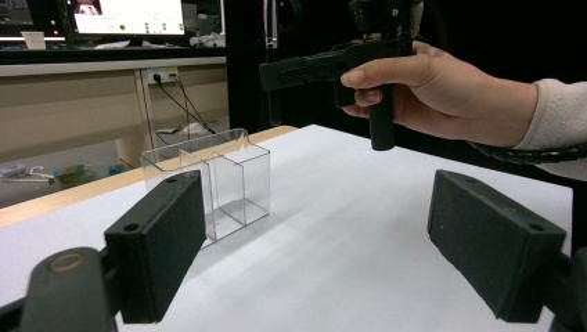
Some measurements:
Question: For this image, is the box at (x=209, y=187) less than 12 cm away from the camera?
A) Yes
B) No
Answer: B) No

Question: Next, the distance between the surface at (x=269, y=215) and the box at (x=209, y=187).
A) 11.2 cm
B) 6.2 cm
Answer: A) 11.2 cm

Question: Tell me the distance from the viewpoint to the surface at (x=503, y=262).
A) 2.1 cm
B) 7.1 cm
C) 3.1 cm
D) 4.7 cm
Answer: B) 7.1 cm

